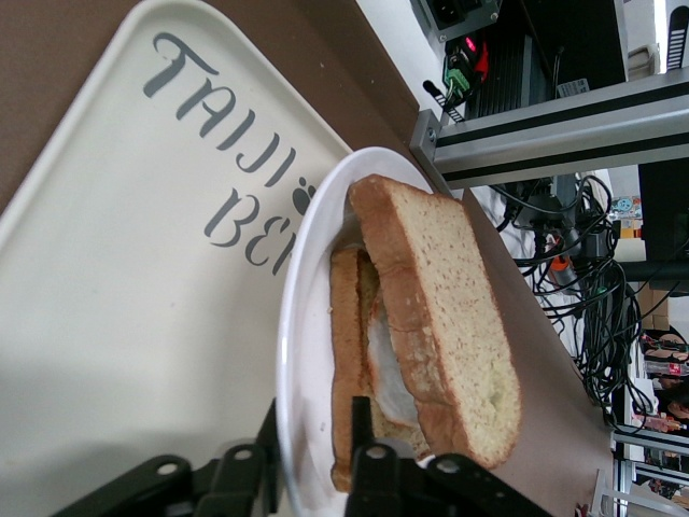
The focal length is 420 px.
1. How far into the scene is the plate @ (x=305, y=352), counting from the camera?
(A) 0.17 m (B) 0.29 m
A
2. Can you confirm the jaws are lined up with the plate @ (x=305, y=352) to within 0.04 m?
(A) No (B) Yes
B
